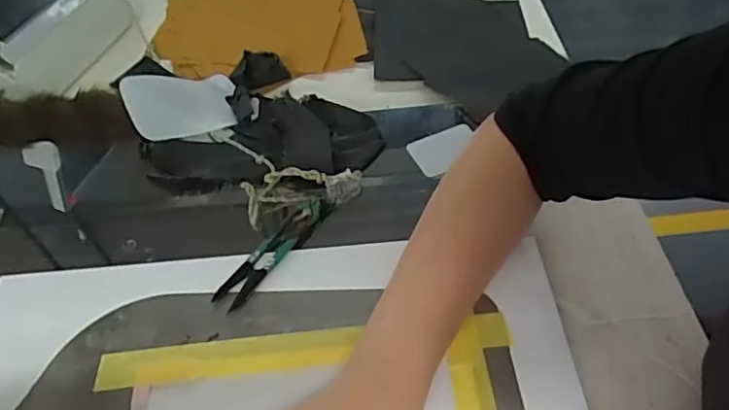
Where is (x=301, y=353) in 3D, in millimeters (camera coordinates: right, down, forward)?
(-40, 96, 378)

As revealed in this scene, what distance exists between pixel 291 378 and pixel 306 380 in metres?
0.010

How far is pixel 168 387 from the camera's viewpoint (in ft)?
1.211

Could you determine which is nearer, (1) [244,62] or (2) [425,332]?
(2) [425,332]

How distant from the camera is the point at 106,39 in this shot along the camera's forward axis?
661mm

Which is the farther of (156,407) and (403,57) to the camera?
(403,57)

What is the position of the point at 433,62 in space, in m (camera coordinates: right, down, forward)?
(0.071, -0.146, 0.579)

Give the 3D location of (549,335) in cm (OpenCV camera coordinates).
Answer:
(13.2, 9.3, 40.0)

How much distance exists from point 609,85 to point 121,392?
350 mm

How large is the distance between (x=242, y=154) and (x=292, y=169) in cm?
5.2

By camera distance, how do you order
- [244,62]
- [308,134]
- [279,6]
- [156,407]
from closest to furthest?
1. [156,407]
2. [308,134]
3. [244,62]
4. [279,6]

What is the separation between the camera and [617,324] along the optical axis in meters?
0.400

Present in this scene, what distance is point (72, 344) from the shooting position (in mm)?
390

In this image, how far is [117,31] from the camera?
652 mm

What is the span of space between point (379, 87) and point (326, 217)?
17.4cm

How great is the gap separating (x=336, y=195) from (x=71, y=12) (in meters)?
0.386

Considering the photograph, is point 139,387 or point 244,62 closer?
point 139,387

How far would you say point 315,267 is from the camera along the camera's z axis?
0.418 meters

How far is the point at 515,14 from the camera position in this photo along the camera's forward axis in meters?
0.657

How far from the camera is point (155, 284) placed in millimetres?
415

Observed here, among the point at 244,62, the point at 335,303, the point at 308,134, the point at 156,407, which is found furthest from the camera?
the point at 244,62

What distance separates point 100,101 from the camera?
517mm

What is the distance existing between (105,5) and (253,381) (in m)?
0.458
